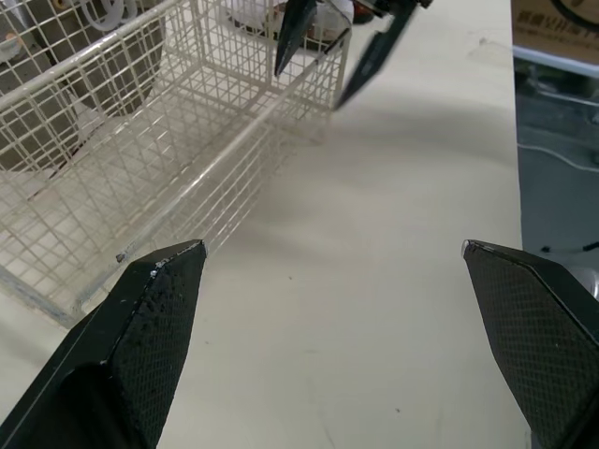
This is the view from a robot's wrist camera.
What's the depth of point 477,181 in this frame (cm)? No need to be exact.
~32 cm.
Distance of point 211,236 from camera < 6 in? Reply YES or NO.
NO.
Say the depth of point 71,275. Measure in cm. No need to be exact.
~24 cm.
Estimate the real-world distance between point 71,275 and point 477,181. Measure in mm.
~320 mm.
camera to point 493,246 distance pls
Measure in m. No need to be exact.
~0.09 m.
